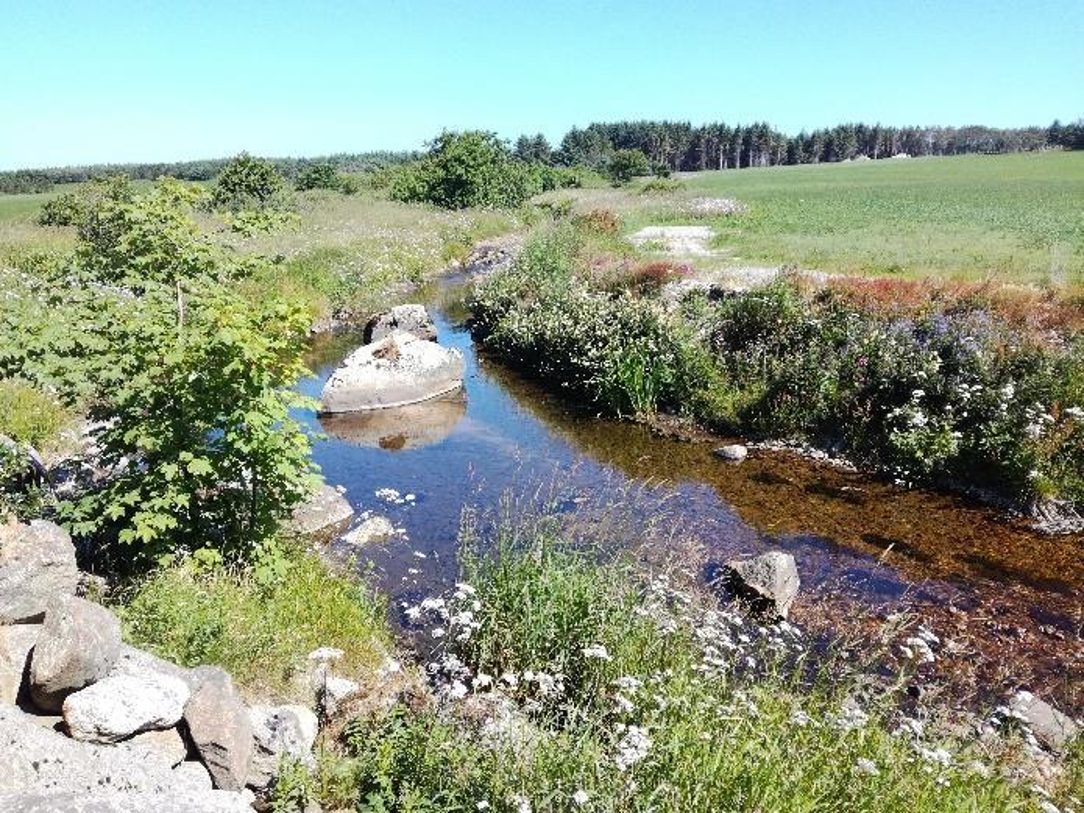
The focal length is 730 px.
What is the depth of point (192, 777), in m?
4.891
